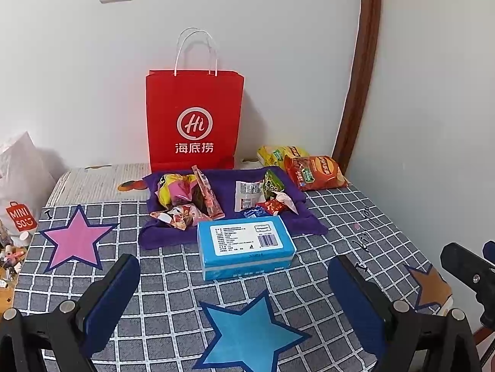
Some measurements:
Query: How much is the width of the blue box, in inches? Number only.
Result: 3.9
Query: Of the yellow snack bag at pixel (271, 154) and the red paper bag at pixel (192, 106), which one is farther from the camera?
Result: yellow snack bag
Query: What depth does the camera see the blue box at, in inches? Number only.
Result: 14.6
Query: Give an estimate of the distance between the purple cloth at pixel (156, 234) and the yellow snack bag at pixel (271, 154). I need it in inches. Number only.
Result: 16.4
